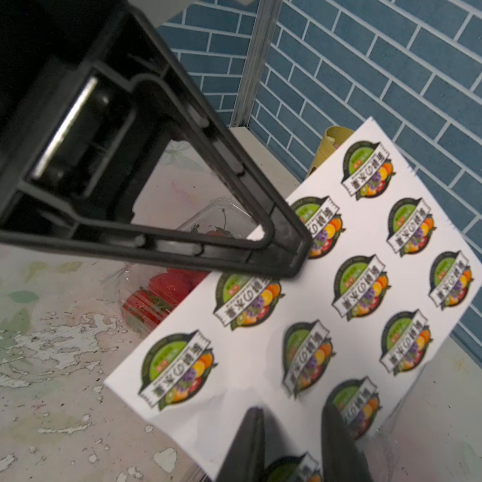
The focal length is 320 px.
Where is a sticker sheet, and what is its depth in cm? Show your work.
Position in the image: (334, 336)
Endpoints: (195, 460), (443, 212)
Size in the image = sqrt((443 - 195)**2 + (460 - 212)**2) = 351 px
True size ~ 12.1 cm
Depth = focal length * true size / size in the image = 320 * 12.1 / 351 = 11.0 cm
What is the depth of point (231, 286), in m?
0.104
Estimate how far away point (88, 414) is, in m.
0.307
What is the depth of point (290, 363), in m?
0.105
